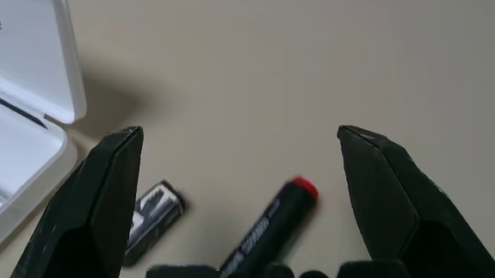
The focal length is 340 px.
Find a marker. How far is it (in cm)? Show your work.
Position in the image: (293, 203)
Edges: (254, 224), (283, 246)
Apparent size = √((283 - 254)² + (246 - 224)²) = 36 px
True size ≈ 1.6 cm
Depth = focal length · true size / apparent size = 340 · 1.6 / 36 = 15.1 cm
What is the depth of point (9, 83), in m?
0.220
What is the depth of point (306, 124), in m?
0.208
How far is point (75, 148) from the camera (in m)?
0.203
